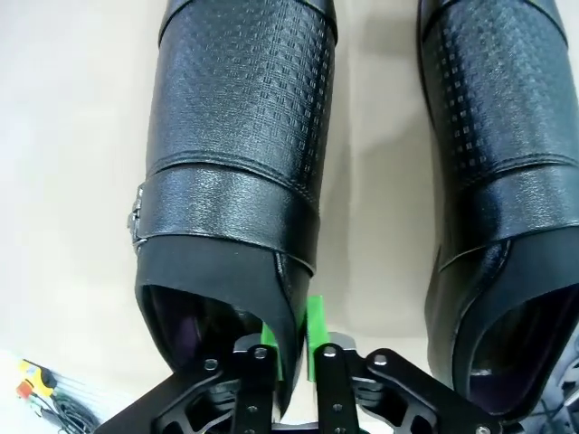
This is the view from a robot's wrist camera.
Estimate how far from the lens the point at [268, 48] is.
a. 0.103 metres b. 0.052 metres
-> a
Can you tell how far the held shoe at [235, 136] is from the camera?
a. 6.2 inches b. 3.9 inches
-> b
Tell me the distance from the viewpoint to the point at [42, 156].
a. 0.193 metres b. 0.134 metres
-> a
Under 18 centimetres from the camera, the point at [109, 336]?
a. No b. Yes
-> a
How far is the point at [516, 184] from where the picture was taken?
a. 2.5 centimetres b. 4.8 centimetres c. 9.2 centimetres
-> c
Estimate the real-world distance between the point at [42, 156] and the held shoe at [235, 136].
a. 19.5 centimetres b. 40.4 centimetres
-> a
